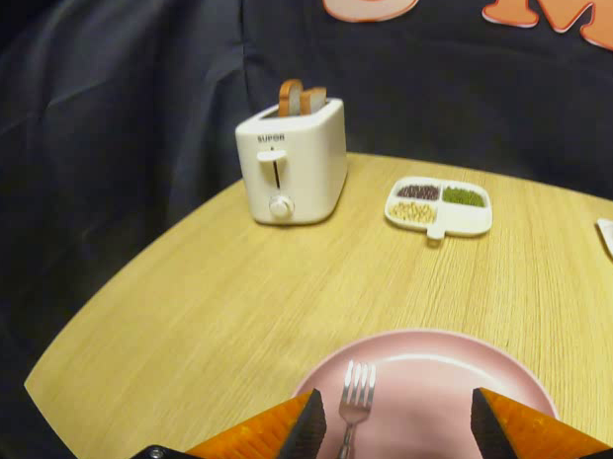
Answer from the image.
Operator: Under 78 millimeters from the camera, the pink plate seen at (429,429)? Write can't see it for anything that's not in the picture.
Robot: no
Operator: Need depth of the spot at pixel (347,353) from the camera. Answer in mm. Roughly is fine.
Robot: The depth is 234 millimeters.
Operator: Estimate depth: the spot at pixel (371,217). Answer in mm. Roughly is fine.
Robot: 469 millimeters, roughly.
